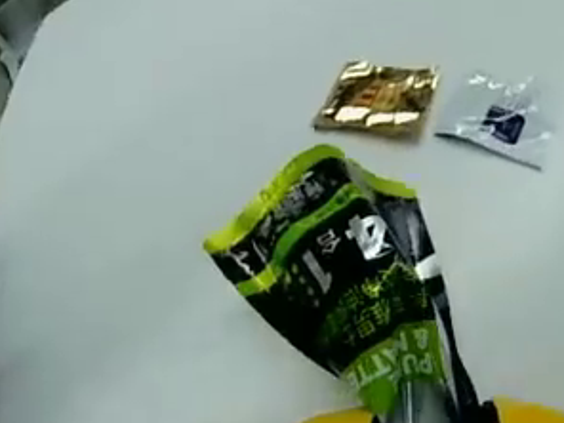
### The surface at (147, 349) and the surface at (393, 90): which of them is farther from the lens?
The farther one is the surface at (393, 90).

### which one is more distant the surface at (134, 117) or the surface at (505, 382)
It would be the surface at (134, 117).

### nearer the camera? the surface at (521, 126) or the surface at (92, 82)
I'd say the surface at (521, 126).

### How far away from the viewer does the surface at (553, 128) sit?
183 mm or so.

### If I drew a straight line from the surface at (505, 382) to the surface at (393, 90), how long would it be?
Just about 177 mm.

